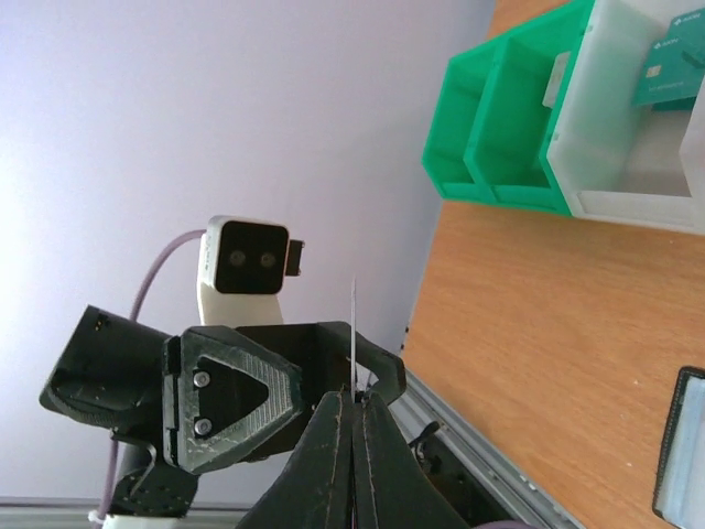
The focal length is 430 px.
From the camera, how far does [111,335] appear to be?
26.4 centimetres

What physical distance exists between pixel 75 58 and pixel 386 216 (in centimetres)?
48.2

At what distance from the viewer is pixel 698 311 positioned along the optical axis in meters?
0.30

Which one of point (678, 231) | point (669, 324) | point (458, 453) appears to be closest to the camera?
point (678, 231)

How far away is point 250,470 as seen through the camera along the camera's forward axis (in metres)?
0.74

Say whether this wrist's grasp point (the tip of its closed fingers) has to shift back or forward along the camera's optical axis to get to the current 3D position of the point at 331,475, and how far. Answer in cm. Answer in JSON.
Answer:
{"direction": "back", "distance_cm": 3.4}

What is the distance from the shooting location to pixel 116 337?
265 millimetres

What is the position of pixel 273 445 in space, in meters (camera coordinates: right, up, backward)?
(-0.039, -0.094, -0.220)

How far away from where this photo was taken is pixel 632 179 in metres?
0.36

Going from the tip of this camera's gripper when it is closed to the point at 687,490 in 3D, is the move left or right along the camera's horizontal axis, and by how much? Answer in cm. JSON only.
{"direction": "right", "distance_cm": 21.5}

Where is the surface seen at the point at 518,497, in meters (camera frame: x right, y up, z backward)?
(0.163, -0.228, -0.413)

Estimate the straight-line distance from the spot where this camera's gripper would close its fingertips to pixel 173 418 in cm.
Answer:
14.7

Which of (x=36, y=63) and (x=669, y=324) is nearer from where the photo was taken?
(x=669, y=324)

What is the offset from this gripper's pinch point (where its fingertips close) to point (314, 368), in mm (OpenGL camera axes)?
(-21, -28, -156)

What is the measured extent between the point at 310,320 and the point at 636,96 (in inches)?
20.70

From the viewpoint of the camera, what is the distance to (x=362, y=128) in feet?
2.24

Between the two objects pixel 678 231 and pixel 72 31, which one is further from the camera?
pixel 72 31

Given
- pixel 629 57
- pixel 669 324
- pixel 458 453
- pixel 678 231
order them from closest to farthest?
pixel 678 231
pixel 669 324
pixel 629 57
pixel 458 453

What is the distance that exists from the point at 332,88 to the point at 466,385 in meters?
0.47

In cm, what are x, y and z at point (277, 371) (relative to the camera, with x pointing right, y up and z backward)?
(-2.7, -4.2, -16.3)

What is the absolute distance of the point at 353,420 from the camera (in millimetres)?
78

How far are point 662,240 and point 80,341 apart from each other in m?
0.41

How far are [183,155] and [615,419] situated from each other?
0.59m

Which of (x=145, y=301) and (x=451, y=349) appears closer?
(x=451, y=349)

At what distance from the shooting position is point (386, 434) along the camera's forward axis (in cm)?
7.1

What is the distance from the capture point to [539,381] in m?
0.42

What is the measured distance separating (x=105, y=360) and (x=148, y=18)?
507 mm
